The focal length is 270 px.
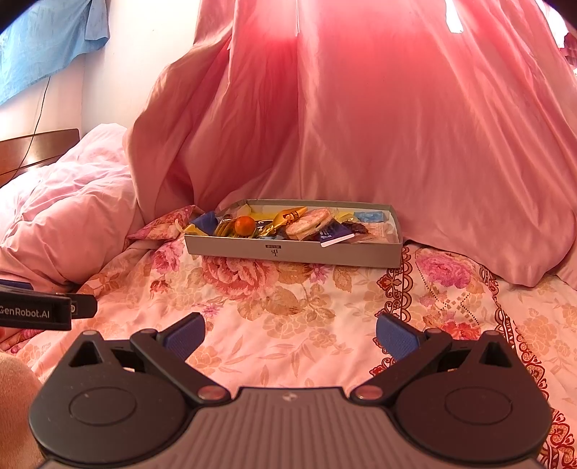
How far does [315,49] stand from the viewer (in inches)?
18.35

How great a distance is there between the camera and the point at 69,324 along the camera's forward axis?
0.121 m

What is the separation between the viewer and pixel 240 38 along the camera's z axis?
45.8 centimetres

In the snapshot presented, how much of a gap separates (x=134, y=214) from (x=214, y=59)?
43.0cm

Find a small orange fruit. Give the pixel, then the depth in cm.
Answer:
[244, 226], 45.1 cm

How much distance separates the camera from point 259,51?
521 mm

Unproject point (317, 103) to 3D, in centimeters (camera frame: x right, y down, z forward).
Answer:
(5.6, -32.0, 51.4)

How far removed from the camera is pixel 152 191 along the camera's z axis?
52.0 centimetres

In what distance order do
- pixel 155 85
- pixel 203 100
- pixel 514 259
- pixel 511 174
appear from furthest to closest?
1. pixel 203 100
2. pixel 155 85
3. pixel 511 174
4. pixel 514 259

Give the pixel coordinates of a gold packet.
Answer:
(289, 215)

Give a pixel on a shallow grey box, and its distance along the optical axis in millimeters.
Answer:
(292, 253), 380 millimeters

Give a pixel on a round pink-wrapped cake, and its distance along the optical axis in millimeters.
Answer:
[309,221], 379 millimeters

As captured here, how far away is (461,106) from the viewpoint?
18.32 inches

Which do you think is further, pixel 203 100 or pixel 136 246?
pixel 203 100

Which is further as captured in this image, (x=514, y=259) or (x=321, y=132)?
(x=321, y=132)

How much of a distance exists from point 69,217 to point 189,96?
388 millimetres

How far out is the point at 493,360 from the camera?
67mm

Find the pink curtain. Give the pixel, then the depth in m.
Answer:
(379, 115), 0.518 m

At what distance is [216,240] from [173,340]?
1.090 ft

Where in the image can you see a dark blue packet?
[334, 233]

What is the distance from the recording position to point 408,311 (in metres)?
0.342

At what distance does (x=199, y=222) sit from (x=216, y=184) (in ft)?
0.647

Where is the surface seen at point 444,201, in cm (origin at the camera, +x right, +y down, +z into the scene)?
(33.9, -11.1, 51.6)
